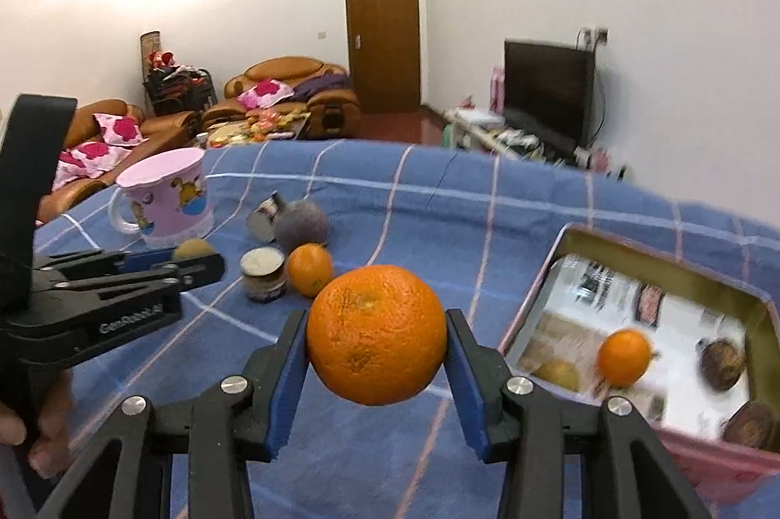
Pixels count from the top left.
Query: Would you mind estimating how wide the orange at [377, 322] is? Tell me briefly.
Result: The estimated width of the orange at [377, 322] is 42mm.
Query: What's the distance to the pink tin box at [592, 266] from the camera position? Use a full sentence.
Result: The distance between the camera and the pink tin box at [592, 266] comes out to 234mm.
Query: I want to know how far the black TV at [547, 78] is from the pink tin box at [592, 266]. Answer in a sentence.
Result: The real-world distance between the black TV at [547, 78] and the pink tin box at [592, 266] is approximately 1579mm.
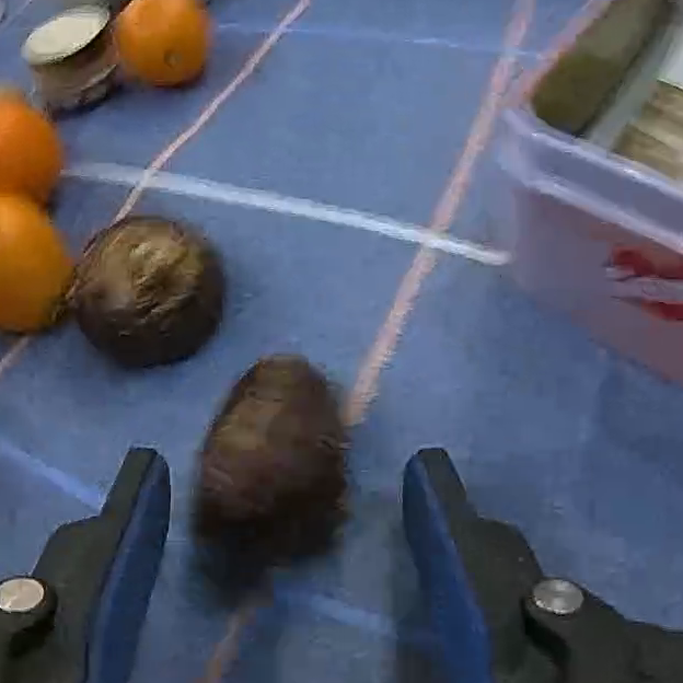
Query: Would you mind estimating how wide the dark brown fruit at [149, 282] is? Answer in a sentence.
Result: The estimated width of the dark brown fruit at [149, 282] is 36mm.
Query: What's the distance to the dark brown fruit at [149, 282] from the camera position? Use a full sentence.
Result: The distance between the camera and the dark brown fruit at [149, 282] comes out to 148mm.
